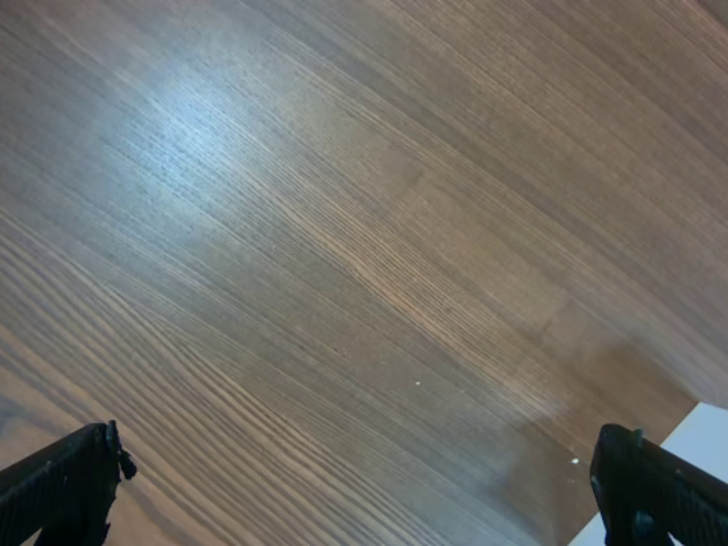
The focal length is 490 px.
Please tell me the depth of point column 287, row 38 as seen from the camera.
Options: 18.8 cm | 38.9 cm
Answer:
38.9 cm
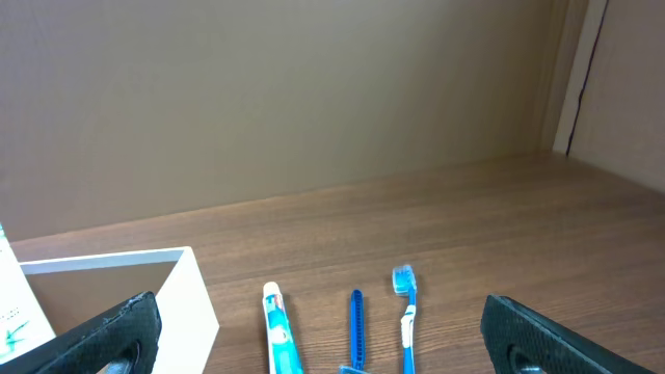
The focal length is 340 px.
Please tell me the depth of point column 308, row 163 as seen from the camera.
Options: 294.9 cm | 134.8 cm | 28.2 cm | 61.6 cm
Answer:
61.6 cm
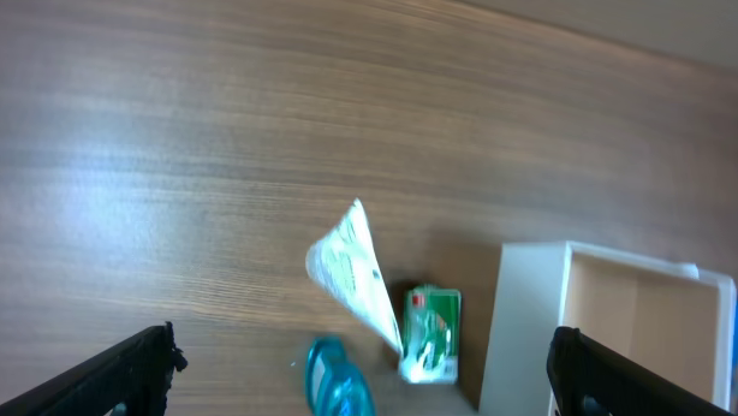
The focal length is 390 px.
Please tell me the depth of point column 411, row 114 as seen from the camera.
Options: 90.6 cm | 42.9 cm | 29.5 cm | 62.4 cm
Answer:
42.9 cm
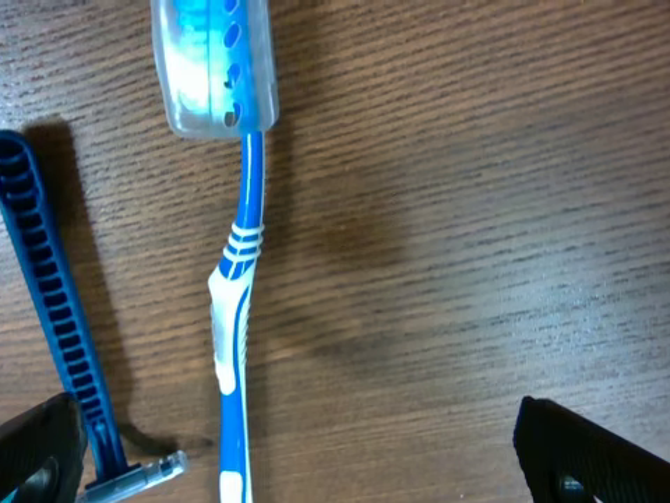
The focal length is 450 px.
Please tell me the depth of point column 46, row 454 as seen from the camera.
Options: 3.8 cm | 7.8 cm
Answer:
7.8 cm
